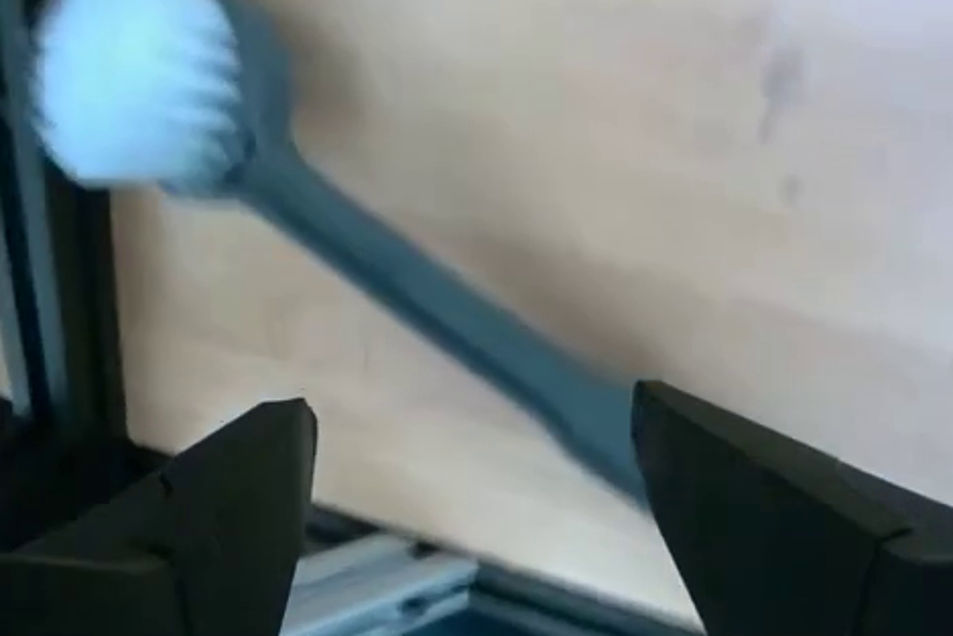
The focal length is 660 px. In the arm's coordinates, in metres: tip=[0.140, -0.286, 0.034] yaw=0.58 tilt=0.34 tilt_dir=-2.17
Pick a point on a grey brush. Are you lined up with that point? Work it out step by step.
Grey brush: pixel (360, 267)
Going straight down, the gripper lands at: (495, 340)
Error right in the picture ≈ -0.026 m
Error up in the picture ≈ 0.013 m
Picture right, in the arm's axes = (cos(yaw), sin(yaw)) = (cos(0.58), sin(0.58)) = (0.836, 0.548)
Picture up, in the arm's axes = (-sin(yaw), cos(yaw)) = (-0.548, 0.836)
Move = error right × picture right + error up × picture up = -0.026 × (0.836, 0.548) + 0.013 × (-0.548, 0.836) = (-0.029, -0.003) m
Target = tip + move = (0.140, -0.286) + (-0.029, -0.003) = (0.111, -0.289) m
Length of the move = √((-0.029)² + (-0.003)²) = 0.029 m
Lined up (within 0.02 m)? 0.029 ≥ 0.02, so no
